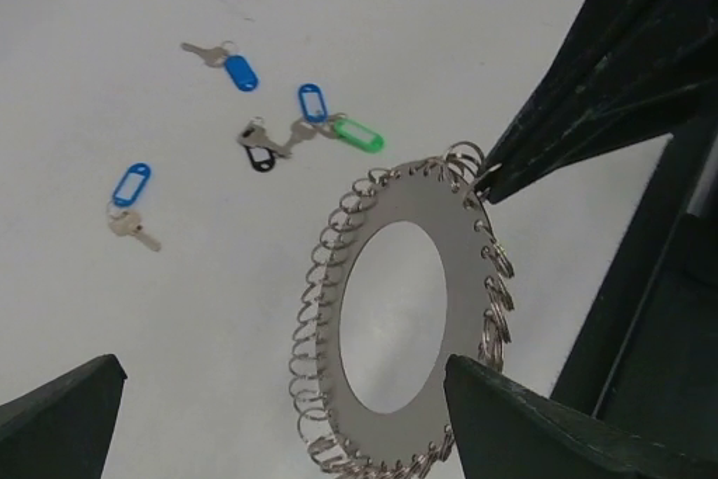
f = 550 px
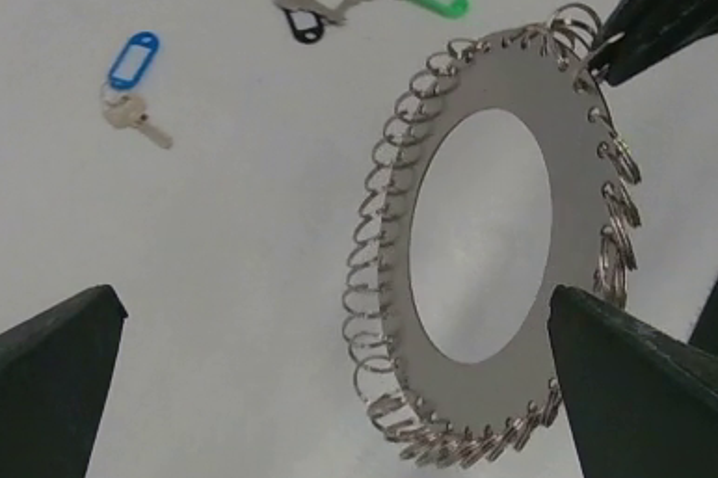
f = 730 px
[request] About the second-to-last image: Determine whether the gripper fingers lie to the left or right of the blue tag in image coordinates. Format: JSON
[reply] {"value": "right"}
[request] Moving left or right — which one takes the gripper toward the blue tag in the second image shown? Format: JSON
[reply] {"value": "left"}
